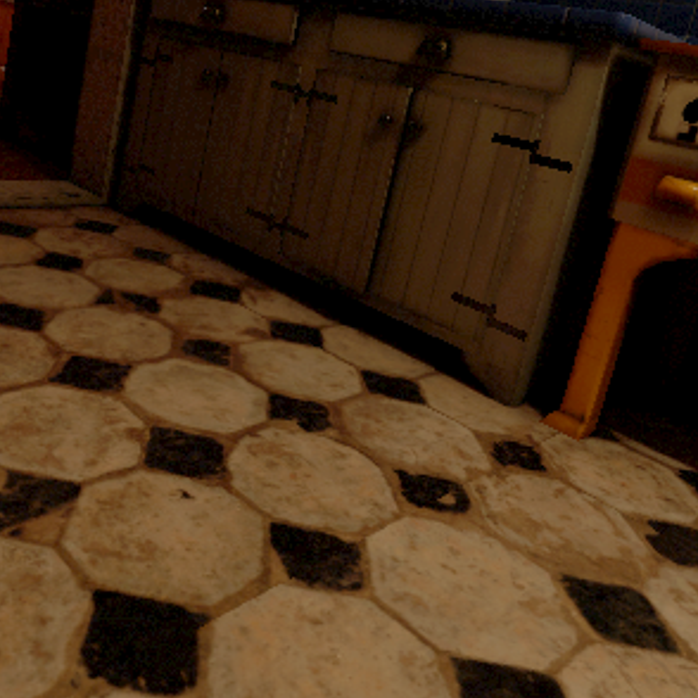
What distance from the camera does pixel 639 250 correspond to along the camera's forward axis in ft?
4.95

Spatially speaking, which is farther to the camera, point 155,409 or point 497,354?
point 497,354

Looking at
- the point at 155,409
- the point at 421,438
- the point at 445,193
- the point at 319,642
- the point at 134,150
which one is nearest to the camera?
the point at 319,642

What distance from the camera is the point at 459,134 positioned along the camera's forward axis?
64.6 inches

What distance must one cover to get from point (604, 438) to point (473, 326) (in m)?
0.33

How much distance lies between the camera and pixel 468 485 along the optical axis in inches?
53.2

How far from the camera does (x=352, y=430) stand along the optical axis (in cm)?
142

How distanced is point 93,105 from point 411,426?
1.64 meters

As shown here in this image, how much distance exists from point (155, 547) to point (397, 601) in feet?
1.01

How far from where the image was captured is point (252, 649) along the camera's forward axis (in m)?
0.89

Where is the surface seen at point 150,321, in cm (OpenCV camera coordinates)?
(-44, -6, 165)

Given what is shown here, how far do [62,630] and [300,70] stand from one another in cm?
146

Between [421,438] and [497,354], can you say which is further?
[497,354]

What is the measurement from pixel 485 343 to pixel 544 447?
25 cm

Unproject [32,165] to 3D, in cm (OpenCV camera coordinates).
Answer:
(-126, -72, 280)

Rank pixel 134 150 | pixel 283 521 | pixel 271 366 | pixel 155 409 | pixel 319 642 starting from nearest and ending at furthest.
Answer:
pixel 319 642
pixel 283 521
pixel 155 409
pixel 271 366
pixel 134 150

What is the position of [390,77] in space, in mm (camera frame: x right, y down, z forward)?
(97, -641, 1726)

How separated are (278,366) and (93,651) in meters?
0.83

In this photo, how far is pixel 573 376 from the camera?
163cm

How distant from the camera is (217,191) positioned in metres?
2.12

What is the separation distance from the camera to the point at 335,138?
1831 mm

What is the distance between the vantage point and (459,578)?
111 centimetres
